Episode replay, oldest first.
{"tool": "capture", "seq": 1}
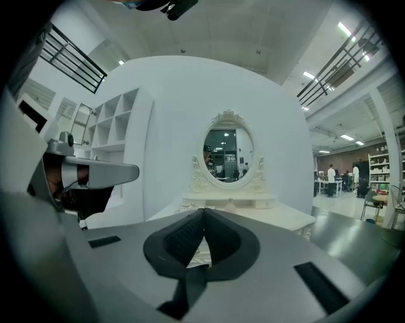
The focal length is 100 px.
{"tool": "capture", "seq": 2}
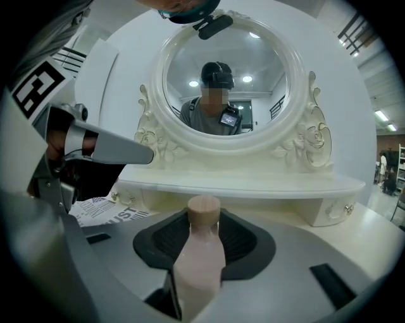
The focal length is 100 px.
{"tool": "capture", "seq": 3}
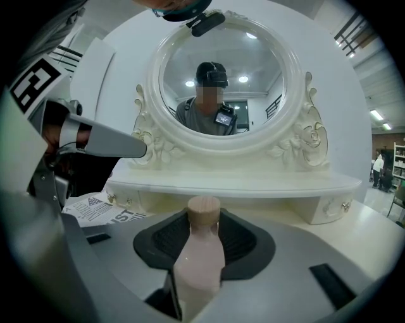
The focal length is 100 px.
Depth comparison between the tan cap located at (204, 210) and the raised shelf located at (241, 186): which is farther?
the raised shelf

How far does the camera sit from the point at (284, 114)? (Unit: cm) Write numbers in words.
nineteen centimetres

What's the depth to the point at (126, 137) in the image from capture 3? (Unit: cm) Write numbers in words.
nine centimetres

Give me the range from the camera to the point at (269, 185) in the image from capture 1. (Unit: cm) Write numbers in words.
seventy-four centimetres

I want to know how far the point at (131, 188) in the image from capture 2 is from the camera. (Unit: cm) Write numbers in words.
eighteen centimetres

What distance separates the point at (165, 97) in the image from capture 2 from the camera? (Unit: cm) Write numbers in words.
twenty-eight centimetres

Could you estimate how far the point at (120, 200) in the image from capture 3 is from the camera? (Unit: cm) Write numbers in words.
nineteen centimetres

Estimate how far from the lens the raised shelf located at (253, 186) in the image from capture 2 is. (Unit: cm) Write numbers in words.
fifteen centimetres

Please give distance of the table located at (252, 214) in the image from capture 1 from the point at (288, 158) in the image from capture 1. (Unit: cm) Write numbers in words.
sixty-seven centimetres

